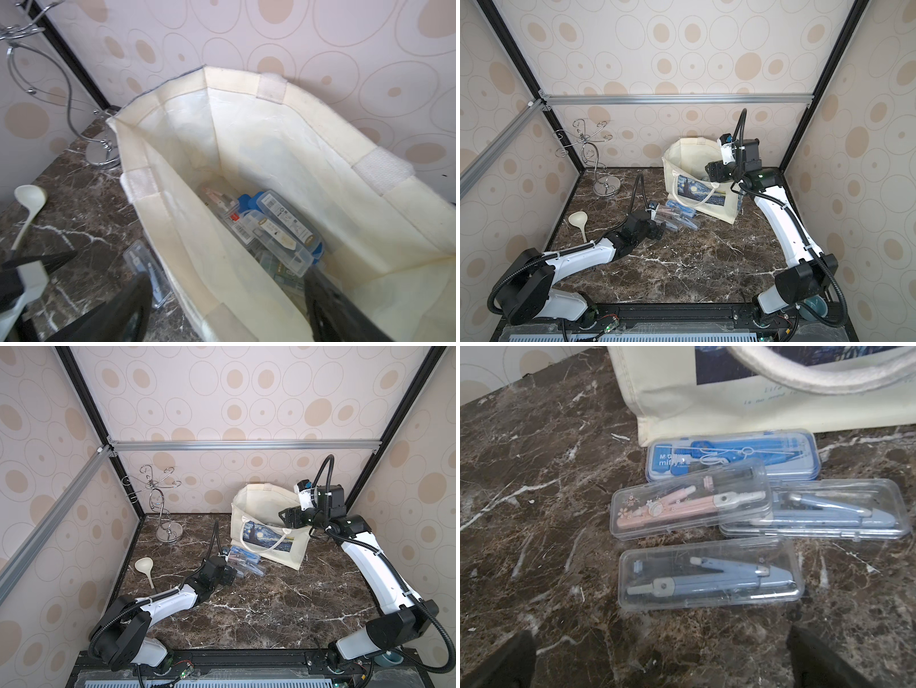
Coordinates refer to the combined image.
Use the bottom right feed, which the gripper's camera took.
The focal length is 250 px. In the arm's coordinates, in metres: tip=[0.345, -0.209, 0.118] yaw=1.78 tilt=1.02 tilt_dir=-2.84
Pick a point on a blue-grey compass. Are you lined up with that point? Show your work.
Blue-grey compass: at (710, 577)
Going straight down, the gripper lands at: (686, 653)
Error right in the picture ~ 0.023 m
Error up in the picture ~ 0.047 m
Picture right, in the arm's axes = (cos(yaw), sin(yaw)) = (cos(1.78), sin(1.78)) = (-0.208, 0.978)
Picture up, in the arm's axes = (-sin(yaw), cos(yaw)) = (-0.978, -0.208)
Move = error right * picture right + error up * picture up = 0.023 * (-0.208, 0.978) + 0.047 * (-0.978, -0.208) = (-0.051, 0.013) m
Target = tip + move = (0.345, -0.209) + (-0.051, 0.013) = (0.294, -0.196) m
Distance to move = sqrt((-0.051)**2 + 0.013**2) = 0.053 m
Lined up (within 0.02 m)? 0.053 >= 0.02, so no
